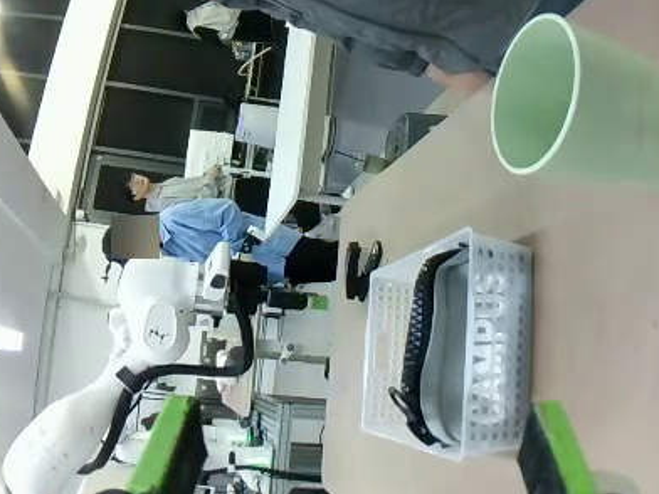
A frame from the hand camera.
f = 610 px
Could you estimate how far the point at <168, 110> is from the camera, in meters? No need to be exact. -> Approx. 5.30 meters
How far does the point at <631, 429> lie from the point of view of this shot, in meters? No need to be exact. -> Approx. 0.45 meters
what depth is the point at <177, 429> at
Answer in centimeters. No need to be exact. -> Approx. 13 centimeters
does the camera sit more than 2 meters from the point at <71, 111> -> Yes
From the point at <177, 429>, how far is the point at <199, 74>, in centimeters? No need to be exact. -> Approx. 549 centimeters
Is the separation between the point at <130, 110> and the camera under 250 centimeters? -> No
